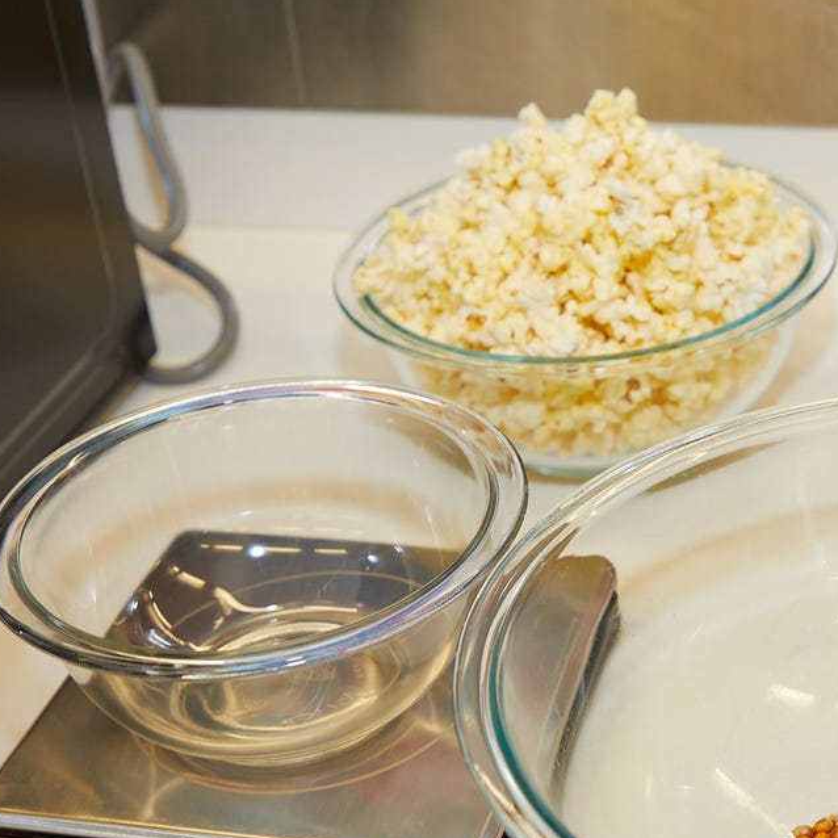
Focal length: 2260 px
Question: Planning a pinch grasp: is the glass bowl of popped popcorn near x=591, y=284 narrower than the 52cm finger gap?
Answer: Yes

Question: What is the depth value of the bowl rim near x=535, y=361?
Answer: 97.1cm

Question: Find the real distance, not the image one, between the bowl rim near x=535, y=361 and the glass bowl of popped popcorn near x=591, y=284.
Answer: 4.4cm

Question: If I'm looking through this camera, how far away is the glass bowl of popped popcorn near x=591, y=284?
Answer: 98.3cm

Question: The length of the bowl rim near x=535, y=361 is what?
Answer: 22.1cm

